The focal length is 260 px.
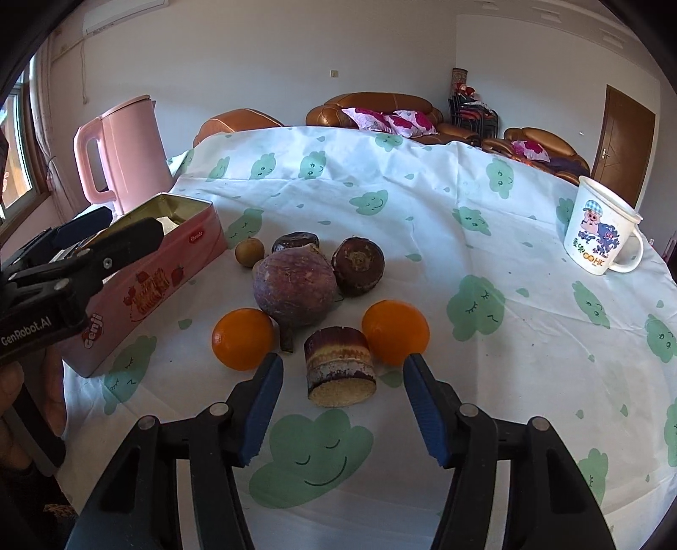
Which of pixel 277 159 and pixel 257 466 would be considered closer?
pixel 257 466

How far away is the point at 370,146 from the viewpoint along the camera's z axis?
345 millimetres

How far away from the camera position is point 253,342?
5.23 inches

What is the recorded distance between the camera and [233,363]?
0.132m

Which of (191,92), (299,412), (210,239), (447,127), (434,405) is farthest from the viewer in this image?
(447,127)

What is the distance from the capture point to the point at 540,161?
2140 millimetres

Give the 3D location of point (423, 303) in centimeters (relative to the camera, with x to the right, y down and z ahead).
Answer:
(5.9, 0.9, 18.0)

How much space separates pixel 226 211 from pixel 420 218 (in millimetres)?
228

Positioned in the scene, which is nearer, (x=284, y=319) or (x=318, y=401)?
(x=318, y=401)

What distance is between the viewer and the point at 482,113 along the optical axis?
2684mm

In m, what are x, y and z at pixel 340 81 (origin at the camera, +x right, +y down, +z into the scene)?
(-0.012, -2.353, 2.206)

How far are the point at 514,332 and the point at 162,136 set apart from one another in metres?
2.587

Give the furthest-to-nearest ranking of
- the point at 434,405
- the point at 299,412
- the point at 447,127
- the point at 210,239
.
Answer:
the point at 447,127
the point at 210,239
the point at 299,412
the point at 434,405

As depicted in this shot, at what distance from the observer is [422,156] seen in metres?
0.321

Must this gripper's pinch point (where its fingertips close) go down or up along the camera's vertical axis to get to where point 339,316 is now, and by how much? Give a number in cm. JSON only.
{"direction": "up", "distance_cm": 2.0}

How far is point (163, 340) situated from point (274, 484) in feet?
0.428

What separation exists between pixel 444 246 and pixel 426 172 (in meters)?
0.164

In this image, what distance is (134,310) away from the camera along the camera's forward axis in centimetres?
16.3

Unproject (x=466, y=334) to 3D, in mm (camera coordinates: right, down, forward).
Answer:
(81, 28, 154)

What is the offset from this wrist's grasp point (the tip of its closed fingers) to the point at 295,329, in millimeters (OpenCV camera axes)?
(-31, -12, 37)

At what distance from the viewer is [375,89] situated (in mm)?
2474

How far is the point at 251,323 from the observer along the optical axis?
13.7 centimetres

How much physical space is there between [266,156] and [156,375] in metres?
0.387

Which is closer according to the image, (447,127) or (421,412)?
(421,412)

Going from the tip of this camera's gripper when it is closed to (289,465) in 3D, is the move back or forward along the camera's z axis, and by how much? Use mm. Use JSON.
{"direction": "back", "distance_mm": 24}

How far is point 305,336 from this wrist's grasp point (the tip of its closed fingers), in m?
0.042

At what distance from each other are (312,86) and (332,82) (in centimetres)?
25.9
